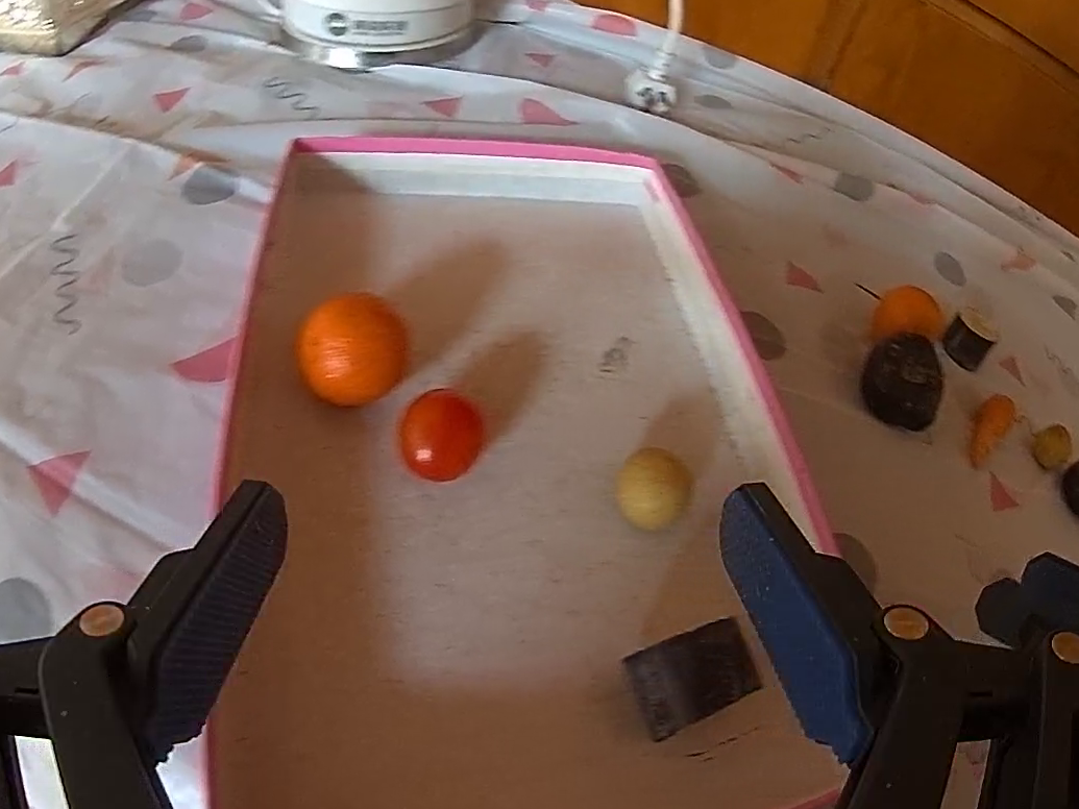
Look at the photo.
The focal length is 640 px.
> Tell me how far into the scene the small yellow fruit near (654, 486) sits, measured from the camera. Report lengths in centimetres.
The camera is 19.8cm from the small yellow fruit near (654, 486).
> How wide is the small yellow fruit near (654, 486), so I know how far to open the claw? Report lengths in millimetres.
26mm
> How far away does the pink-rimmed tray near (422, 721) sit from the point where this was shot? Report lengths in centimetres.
Its depth is about 15.4cm.
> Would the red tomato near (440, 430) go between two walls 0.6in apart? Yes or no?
No
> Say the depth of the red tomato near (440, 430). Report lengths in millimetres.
Estimated at 198mm.
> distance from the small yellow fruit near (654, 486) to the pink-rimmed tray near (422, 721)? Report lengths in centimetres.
About 10.3cm apart.
